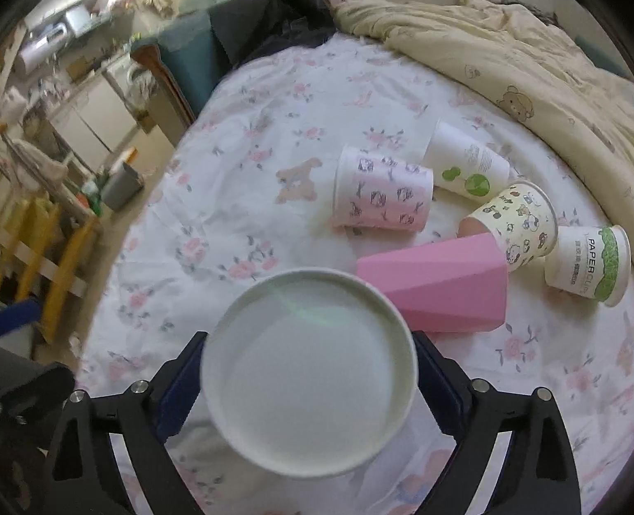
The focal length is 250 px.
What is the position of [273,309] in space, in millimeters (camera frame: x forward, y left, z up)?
(74, 13, -15)

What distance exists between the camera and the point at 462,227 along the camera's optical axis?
17.3 cm

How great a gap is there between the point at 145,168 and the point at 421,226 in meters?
1.745

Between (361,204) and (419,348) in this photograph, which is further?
(361,204)

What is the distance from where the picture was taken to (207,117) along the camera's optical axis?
13.78 inches

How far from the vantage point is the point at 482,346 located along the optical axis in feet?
0.505

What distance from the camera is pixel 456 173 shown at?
0.622 ft

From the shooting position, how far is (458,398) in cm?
6.2

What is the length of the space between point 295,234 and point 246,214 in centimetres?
6.2

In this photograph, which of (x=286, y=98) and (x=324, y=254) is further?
(x=286, y=98)

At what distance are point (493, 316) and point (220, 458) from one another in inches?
8.59

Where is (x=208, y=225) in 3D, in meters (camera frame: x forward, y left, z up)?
(0.256, 0.117, 0.035)

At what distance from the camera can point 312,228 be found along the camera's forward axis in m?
0.230

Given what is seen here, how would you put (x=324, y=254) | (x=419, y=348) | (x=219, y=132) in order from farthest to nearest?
(x=219, y=132)
(x=324, y=254)
(x=419, y=348)

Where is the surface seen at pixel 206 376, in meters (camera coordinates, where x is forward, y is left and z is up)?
(0.066, 0.034, -0.036)

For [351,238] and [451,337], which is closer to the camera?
[451,337]

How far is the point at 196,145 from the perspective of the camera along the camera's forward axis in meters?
0.319

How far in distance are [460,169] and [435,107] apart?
0.622 feet

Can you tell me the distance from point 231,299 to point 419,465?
7.93 inches

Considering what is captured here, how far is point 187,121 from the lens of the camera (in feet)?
1.349

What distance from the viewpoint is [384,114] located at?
0.300m

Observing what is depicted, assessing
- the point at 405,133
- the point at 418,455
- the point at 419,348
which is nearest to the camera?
the point at 419,348

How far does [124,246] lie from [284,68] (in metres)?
0.442
